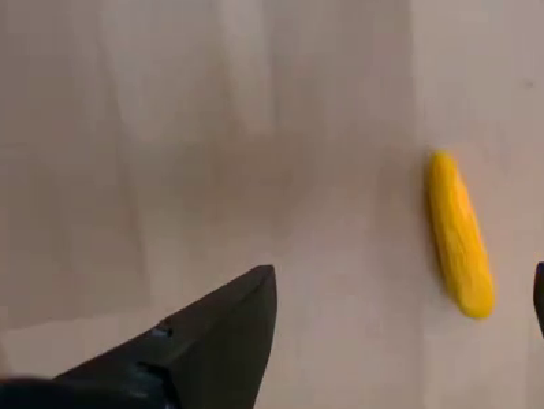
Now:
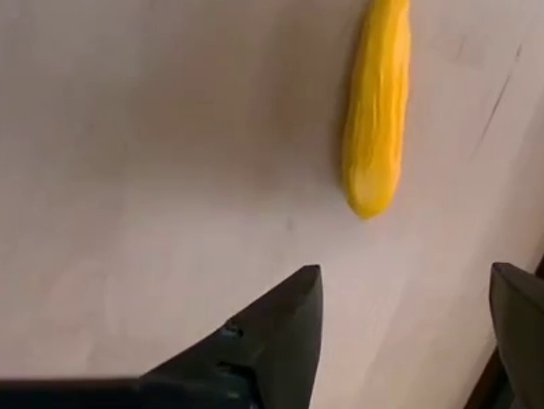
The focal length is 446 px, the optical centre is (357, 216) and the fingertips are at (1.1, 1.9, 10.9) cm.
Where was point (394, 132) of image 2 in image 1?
[481, 259]
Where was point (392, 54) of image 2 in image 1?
[460, 211]
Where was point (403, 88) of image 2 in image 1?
[476, 228]
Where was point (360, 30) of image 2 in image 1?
[428, 200]
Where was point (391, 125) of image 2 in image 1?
[477, 255]
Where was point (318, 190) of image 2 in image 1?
[438, 311]
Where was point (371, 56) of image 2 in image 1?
[445, 219]
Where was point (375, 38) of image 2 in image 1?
[444, 207]
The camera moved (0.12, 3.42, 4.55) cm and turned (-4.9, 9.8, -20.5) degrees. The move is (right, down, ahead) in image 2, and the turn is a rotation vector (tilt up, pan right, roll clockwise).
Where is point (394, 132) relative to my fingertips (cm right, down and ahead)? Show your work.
Match in image 1: (481, 259)
Lens distortion: small
Corrected for the turn = (481, 259) rotated by (4.9, -9.8, 20.5) degrees = (387, 247)
Disparity in y = 247 - 132 = 115 px
Pixels from centre = 247 - 216 = 31 px
Depth = (focal length × move down - pixels from centre × move ahead) / disparity = (446 × 3.42 - 31 × 4.55) / 115 = (1525.32 - 141.05) / 115 = 1384.27 / 115 = 12.0 cm
Right of the camera = (x - centre x) × depth / focal length = (394 - 357) × 12.0 / 446 = 1.0 cm
Down from the camera = (y - centre y) × depth / focal length = (132 - 216) × 12.0 / 446 = -2.3 cm
From the fingertips = (right, down, depth) - fingertips = (1.0, -2.3, 12.0) - (1.1, 1.9, 10.9) = (-0.1, -4.2, 1.1) cm
If I closed now, would that point be between the fingertips? no
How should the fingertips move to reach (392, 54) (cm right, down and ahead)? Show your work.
Match in image 1: (460, 211)
Lens distortion: small
Corrected for the turn = (460, 211) rotated by (4.9, -9.8, 20.5) degrees = (386, 196)
Disparity in y = 196 - 54 = 142 px
Pixels from centre = 196 - 216 = -20 px
Depth = (focal length × move down - pixels from centre × move ahead) / disparity = (446 × 3.42 - (-20) × 4.55) / 142 = (1525.32 - (-91)) / 142 = 1616.32 / 142 = 11.4 cm
Right of the camera = (x - centre x) × depth / focal length = (392 - 357) × 11.4 / 446 = 0.9 cm
Down from the camera = (y - centre y) × depth / focal length = (54 - 216) × 11.4 / 446 = -4.1 cm
From the fingertips = (right, down, depth) - fingertips = (0.9, -4.1, 11.4) - (1.1, 1.9, 10.9) = (-0.2, -6.0, 0.5) cm
If I closed now, would that point be between the fingertips? no
